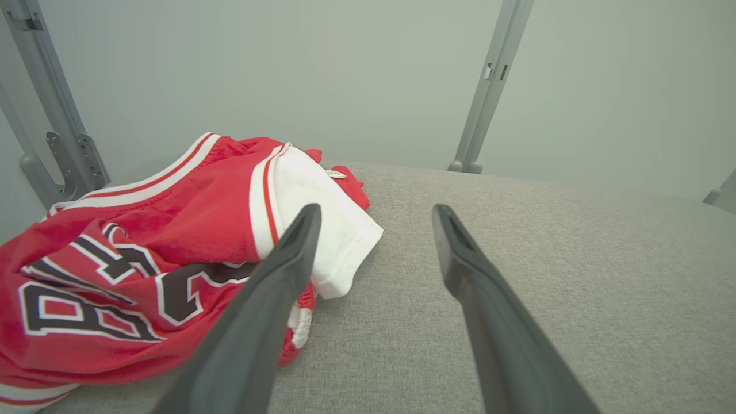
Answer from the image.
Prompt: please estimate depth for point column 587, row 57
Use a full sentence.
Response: From the look of it, point column 587, row 57 is 61.5cm from the camera.

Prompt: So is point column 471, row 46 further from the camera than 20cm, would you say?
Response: yes

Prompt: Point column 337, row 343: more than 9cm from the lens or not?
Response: yes

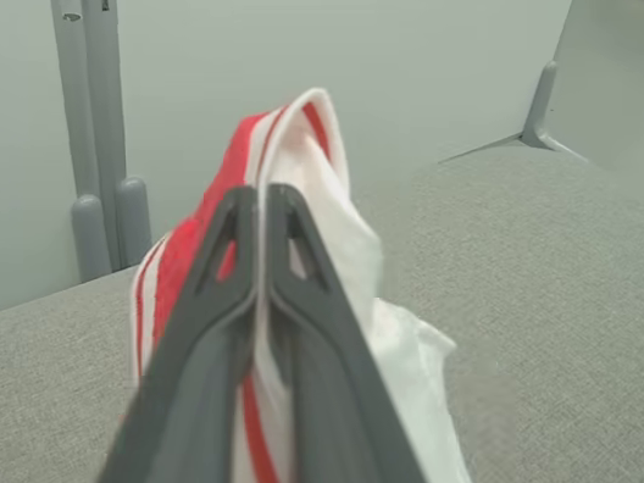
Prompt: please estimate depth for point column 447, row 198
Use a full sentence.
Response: From the look of it, point column 447, row 198 is 56.3cm from the camera.

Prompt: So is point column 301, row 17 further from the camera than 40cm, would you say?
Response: yes

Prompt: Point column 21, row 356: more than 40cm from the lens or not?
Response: no

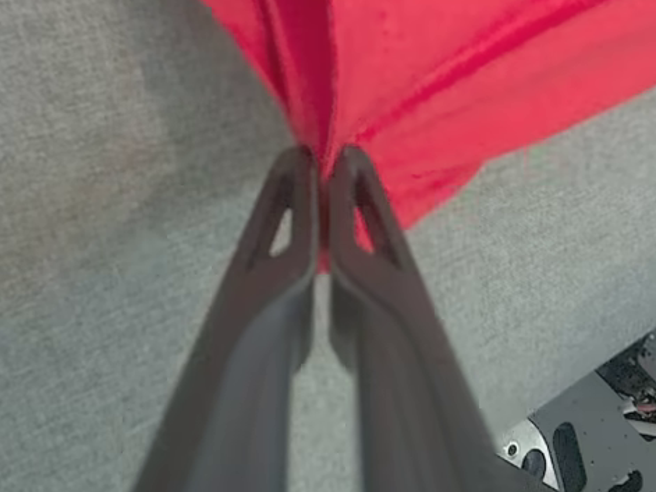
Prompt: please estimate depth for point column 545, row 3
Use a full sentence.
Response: From the look of it, point column 545, row 3 is 15.7cm from the camera.

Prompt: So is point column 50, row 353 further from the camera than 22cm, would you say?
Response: no

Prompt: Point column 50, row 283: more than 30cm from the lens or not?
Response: no

